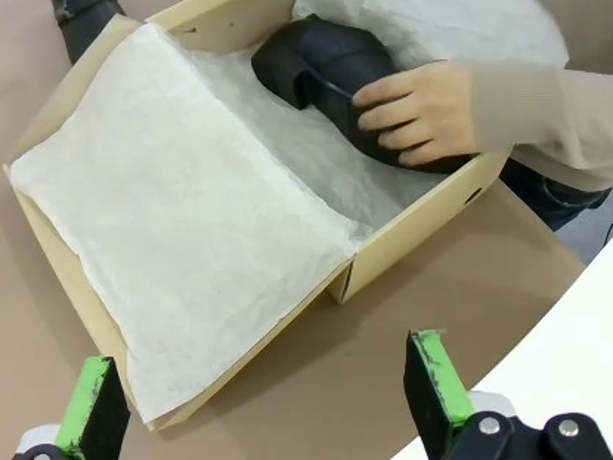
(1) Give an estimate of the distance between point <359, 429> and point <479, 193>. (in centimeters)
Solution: 27.5 centimeters.
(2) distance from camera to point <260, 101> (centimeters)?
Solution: 60.5 centimeters.
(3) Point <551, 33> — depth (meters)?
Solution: 0.468 meters.
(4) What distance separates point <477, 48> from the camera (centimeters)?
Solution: 48.0 centimeters.
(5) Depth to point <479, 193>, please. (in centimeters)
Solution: 55.4 centimeters.
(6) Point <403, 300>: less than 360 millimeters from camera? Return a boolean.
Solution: False
